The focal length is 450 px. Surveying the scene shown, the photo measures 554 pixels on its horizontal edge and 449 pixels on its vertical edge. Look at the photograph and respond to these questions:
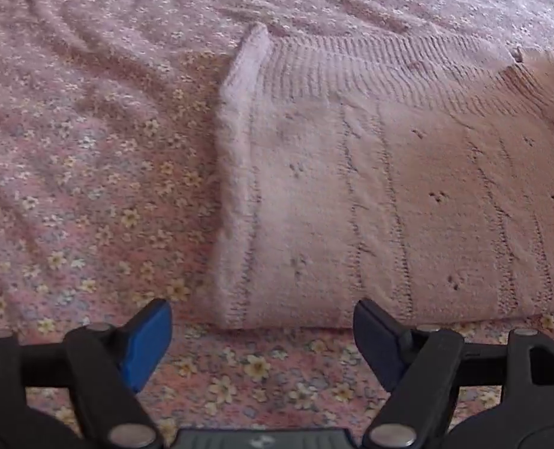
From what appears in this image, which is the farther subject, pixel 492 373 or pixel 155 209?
pixel 155 209

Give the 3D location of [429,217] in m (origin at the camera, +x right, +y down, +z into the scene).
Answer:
(0.076, -0.003, 0.213)

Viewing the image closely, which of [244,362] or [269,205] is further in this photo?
[269,205]

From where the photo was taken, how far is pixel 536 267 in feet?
0.63

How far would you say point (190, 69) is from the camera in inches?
12.68

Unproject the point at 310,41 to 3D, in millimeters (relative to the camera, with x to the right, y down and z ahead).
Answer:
(27, -143, 326)

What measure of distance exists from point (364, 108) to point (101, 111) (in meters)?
0.18

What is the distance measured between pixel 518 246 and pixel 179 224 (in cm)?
17.4

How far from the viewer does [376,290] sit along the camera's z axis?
190 millimetres

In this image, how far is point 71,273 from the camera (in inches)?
8.23

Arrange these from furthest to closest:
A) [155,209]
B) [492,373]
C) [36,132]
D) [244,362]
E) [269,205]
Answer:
[36,132] → [155,209] → [269,205] → [244,362] → [492,373]

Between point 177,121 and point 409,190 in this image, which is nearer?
point 409,190

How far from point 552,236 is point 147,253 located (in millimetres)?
208

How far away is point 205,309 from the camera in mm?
185

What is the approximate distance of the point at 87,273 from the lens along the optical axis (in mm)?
211

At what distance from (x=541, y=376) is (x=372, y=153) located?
17.6 cm

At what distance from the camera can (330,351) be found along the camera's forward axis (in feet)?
0.61

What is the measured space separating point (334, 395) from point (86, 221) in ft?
0.53

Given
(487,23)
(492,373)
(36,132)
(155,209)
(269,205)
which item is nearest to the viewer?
(492,373)

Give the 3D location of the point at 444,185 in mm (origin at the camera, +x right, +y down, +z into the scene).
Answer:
(89, -20, 224)

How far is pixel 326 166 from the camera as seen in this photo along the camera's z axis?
0.23 meters

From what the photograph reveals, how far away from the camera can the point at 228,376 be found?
0.18 meters

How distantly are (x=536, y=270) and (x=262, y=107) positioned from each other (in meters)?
0.18
